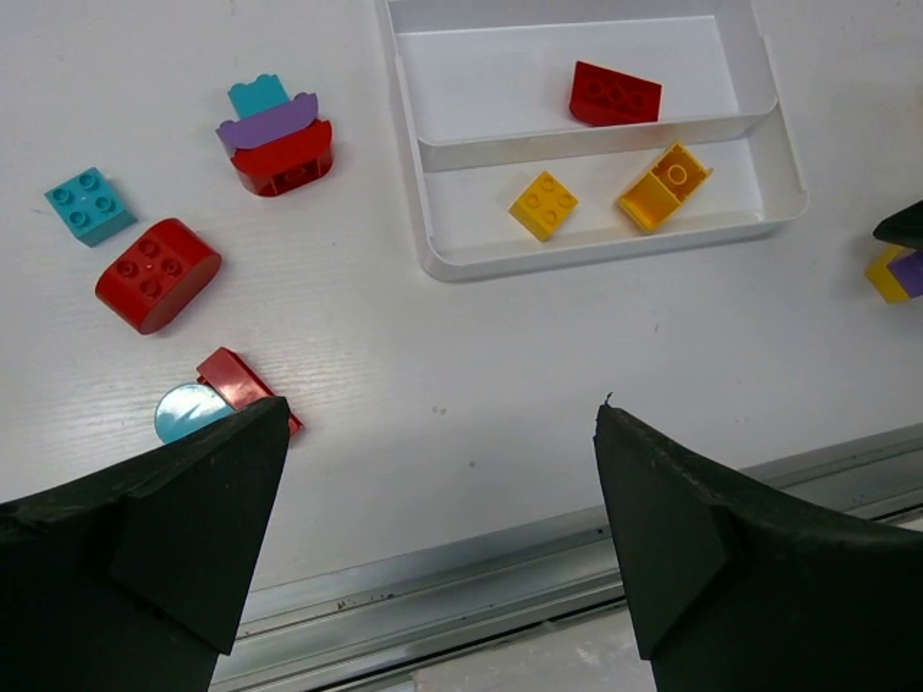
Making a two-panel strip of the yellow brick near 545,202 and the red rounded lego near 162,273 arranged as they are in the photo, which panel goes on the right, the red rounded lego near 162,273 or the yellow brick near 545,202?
The yellow brick
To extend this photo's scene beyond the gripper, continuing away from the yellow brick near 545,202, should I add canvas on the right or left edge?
Left
